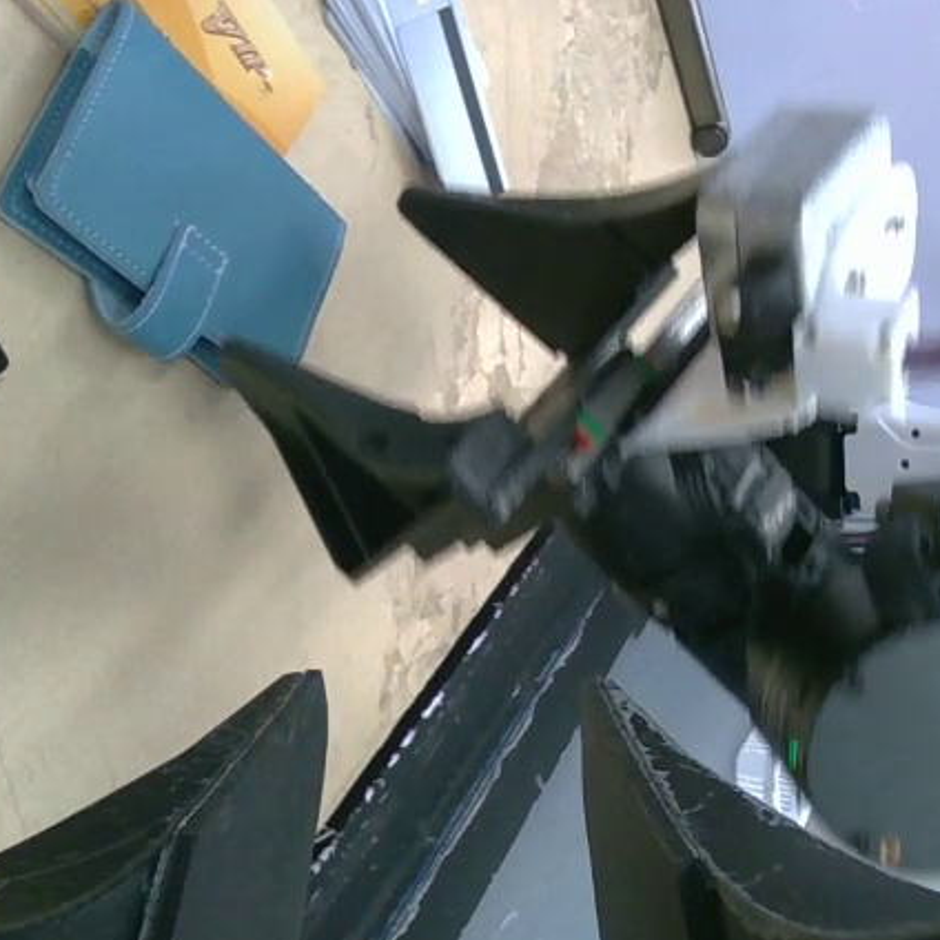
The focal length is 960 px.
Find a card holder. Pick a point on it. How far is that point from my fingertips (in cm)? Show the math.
Where the fingertips would meet: pixel (448, 695), depth ≈ 14.8 cm
Card holder: pixel (149, 187), depth ≈ 28.2 cm
Forward = object depth − fingertip depth = 28.2 − 14.8 = 13.4 cm
Right of the fingertips ≈ -9.7 cm
Down from the fingertips ≈ -12.9 cm
Total distance = √(forward² + right² + down²) = √(13.4² + (-9.7)² + (-12.9)²) = 21.0 cm
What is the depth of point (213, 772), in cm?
9.9
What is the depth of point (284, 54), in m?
0.348
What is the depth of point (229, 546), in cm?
35.1
